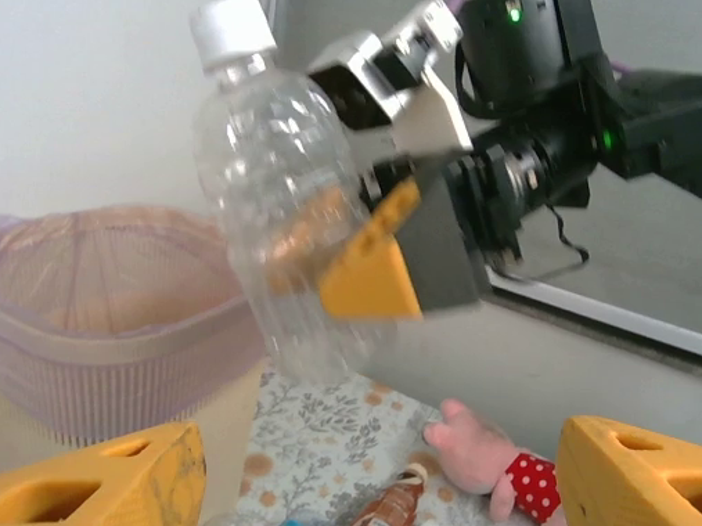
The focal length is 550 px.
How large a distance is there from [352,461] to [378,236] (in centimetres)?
56.9

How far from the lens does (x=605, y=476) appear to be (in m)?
0.075

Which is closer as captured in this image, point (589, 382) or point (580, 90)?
point (580, 90)

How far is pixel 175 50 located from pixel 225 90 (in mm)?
632

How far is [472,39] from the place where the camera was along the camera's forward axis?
0.952ft

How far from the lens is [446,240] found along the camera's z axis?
0.756 feet

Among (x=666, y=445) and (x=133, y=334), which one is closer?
(x=666, y=445)

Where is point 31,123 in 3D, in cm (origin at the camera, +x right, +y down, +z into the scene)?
(-37.6, -16.4, 64.3)

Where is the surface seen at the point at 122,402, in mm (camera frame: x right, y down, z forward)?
(-167, 102, 406)

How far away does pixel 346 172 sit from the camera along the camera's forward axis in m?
0.261

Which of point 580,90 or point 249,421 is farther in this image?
point 249,421

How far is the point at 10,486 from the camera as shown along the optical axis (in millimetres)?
72

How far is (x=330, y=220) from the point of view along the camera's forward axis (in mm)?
252

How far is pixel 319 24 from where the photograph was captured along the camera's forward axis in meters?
0.890

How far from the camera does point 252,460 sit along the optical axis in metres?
0.702

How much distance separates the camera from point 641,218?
0.733 metres

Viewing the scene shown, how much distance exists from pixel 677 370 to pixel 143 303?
2.446 feet

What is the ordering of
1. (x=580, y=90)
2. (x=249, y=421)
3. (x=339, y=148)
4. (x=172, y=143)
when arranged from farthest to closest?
(x=172, y=143) > (x=249, y=421) > (x=580, y=90) > (x=339, y=148)

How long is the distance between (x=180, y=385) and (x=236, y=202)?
24.2 centimetres

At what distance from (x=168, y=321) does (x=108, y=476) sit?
2.048ft

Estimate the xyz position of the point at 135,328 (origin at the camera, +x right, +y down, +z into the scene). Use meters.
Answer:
(-0.258, 0.078, 0.662)

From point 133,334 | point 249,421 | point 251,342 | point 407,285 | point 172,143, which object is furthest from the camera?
point 172,143

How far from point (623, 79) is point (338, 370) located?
9.49 inches
